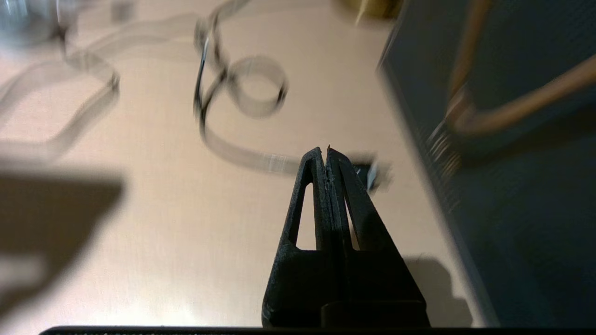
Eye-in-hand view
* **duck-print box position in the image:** Can't see any duck-print box
